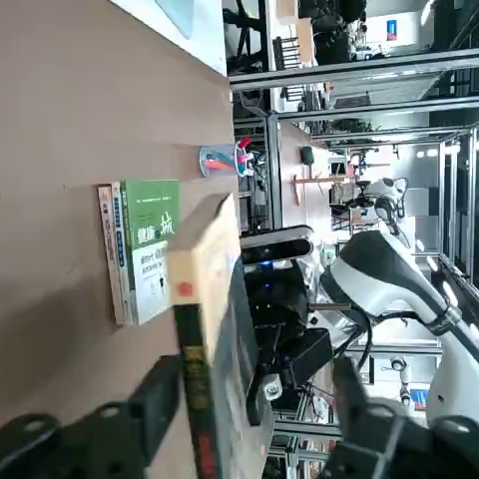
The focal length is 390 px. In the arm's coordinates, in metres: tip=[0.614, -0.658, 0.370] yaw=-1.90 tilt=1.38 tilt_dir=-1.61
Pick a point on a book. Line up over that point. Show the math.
Book: at (220, 330)
Where the gripper would land: (232, 369)
Offset right in the picture ≈ -0.018 m
Offset up in the picture ≈ 0.017 m
Picture right, in the arm's axes = (cos(yaw), sin(yaw)) = (cos(-1.90), sin(-1.90)) = (-0.323, -0.946)
Picture up, in the arm's axes = (-sin(yaw), cos(yaw)) = (0.946, -0.323)
Move = offset right × picture right + offset up × picture up = -0.018 × (-0.323, -0.946) + 0.017 × (0.946, -0.323) = (0.022, 0.012) m
Target = tip + move = (0.614, -0.658) + (0.022, 0.012) = (0.636, -0.646) m
Length of the move = √(0.022² + 0.012²) = 0.025 m
Lined up to begin with (within 0.02 m)? 0.025 ≥ 0.02, so no
